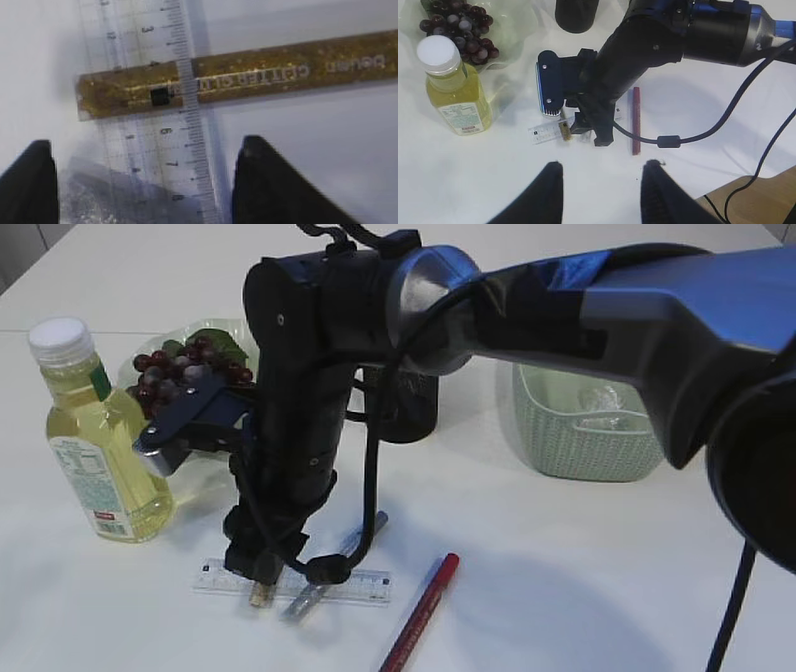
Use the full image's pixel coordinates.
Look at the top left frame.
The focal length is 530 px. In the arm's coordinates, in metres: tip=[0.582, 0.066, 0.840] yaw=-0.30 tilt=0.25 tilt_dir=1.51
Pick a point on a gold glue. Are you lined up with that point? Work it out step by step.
Gold glue: pixel (253, 74)
Spot straight below the gripper: (146, 109)
Error right in the image ≈ 0.030 m
Error up in the image ≈ 0.010 m
Image right, in the arm's axes = (cos(yaw), sin(yaw)) = (cos(-0.30), sin(-0.30)) = (0.955, -0.296)
Image up, in the arm's axes = (-sin(yaw), cos(yaw)) = (0.296, 0.955)
Move = error right × image right + error up × image up = 0.030 × (0.955, -0.296) + 0.010 × (0.296, 0.955) = (0.032, 0.001) m
Target = tip + move = (0.582, 0.066) + (0.032, 0.001) = (0.614, 0.067) m
Distance to move = √(0.032² + 0.001²) = 0.032 m
Lined up (within 0.02 m)? 0.032 ≥ 0.02, so no
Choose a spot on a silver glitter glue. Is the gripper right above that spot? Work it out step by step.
Silver glitter glue: pixel (129, 208)
Spot straight below the gripper: (146, 109)
Error right in the image ≈ -0.005 m
Error up in the image ≈ -0.031 m
Image right, in the arm's axes = (cos(yaw), sin(yaw)) = (cos(-0.30), sin(-0.30)) = (0.955, -0.296)
Image up, in the arm's axes = (-sin(yaw), cos(yaw)) = (0.296, 0.955)
Move = error right × image right + error up × image up = -0.005 × (0.955, -0.296) + (-0.031) × (0.296, 0.955) = (-0.014, -0.028) m
Target = tip + move = (0.582, 0.066) + (-0.014, -0.028) = (0.568, 0.038) m
Distance to move = √((-0.014)² + (-0.028)²) = 0.031 m
Lined up (within 0.02 m)? 0.031 ≥ 0.02, so no
